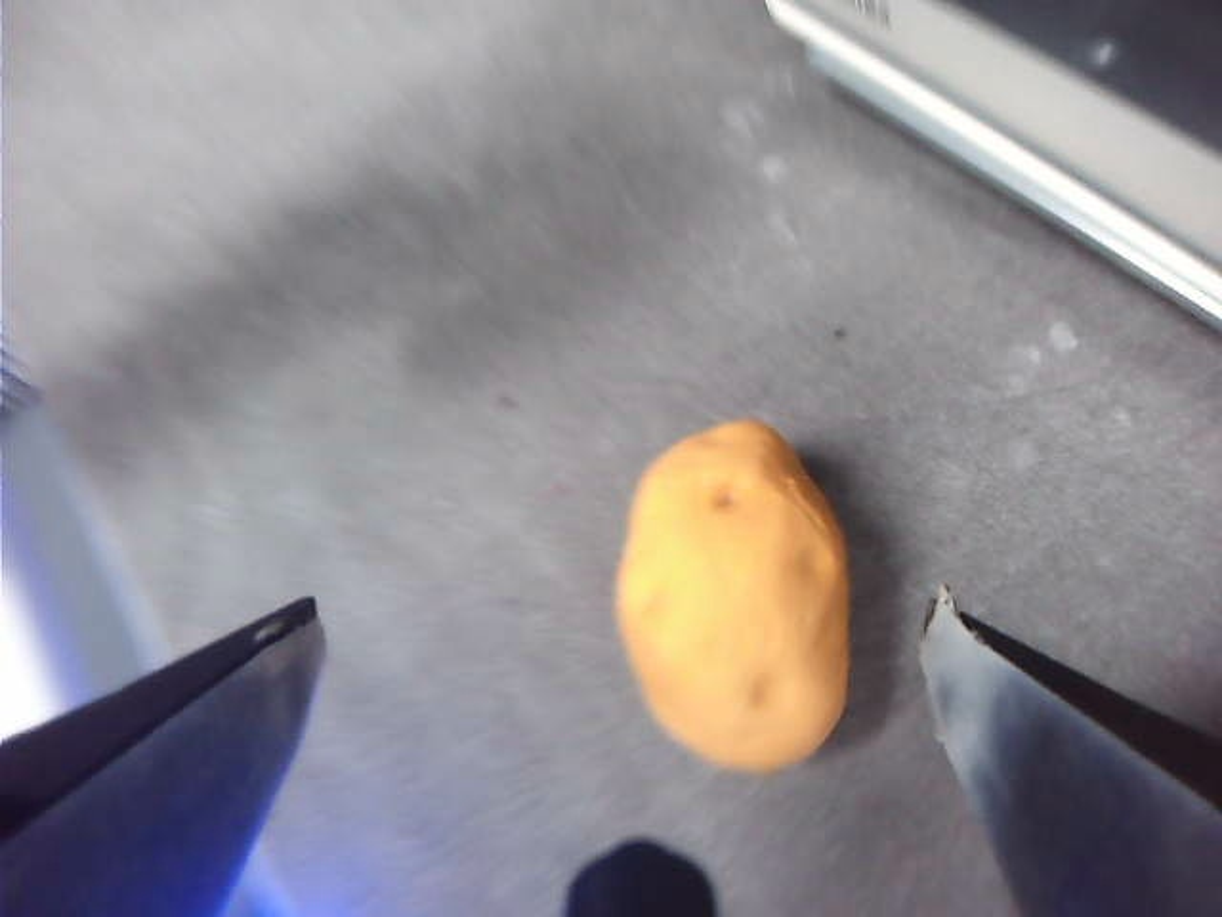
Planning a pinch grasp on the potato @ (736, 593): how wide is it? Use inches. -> 2.4 inches
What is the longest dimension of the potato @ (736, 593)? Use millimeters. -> 92 millimeters
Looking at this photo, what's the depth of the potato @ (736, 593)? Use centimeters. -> 21.2 centimeters
